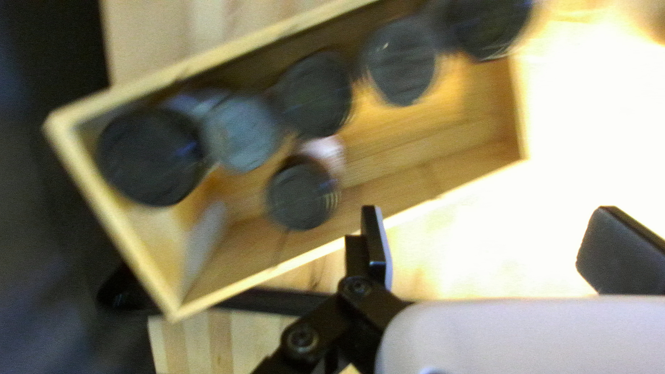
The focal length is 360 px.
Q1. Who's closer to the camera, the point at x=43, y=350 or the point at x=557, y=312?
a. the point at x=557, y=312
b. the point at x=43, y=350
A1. a. the point at x=557, y=312

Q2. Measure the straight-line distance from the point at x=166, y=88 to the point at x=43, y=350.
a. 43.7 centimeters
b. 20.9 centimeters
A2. a. 43.7 centimeters

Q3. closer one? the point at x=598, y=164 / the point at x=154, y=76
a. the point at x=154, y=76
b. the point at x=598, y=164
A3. a. the point at x=154, y=76

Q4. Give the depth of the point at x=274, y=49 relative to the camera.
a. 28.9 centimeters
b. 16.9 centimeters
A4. a. 28.9 centimeters

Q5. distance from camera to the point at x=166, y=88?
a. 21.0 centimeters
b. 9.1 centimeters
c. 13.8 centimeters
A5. a. 21.0 centimeters

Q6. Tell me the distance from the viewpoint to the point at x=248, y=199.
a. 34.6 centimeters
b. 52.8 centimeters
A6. a. 34.6 centimeters

